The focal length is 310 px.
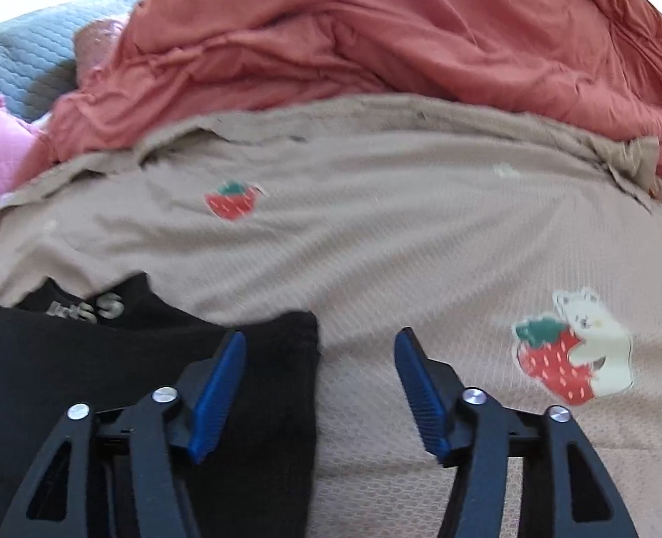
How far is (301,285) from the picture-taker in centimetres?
20.7

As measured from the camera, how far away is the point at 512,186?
0.863 feet

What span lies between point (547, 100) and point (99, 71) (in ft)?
3.083

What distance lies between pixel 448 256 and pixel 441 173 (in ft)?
0.369

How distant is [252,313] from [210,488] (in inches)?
4.57

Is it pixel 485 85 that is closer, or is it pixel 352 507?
pixel 352 507

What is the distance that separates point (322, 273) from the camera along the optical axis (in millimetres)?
212

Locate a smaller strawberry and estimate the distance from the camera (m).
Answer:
[233,198], 0.266 m

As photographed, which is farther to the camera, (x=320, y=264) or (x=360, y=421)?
(x=320, y=264)

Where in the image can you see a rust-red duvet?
[394, 24]

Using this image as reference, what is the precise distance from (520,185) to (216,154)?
0.347 m

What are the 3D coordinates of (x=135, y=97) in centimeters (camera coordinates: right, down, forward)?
(-30.3, -26.7, 35.9)

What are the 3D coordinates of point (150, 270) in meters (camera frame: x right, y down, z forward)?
(-0.152, 0.002, 0.231)

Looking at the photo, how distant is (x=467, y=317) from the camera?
175 mm

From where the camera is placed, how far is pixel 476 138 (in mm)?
294

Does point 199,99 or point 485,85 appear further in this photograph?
point 199,99

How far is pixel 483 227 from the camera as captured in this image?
22.6cm

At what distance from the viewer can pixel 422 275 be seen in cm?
20.2
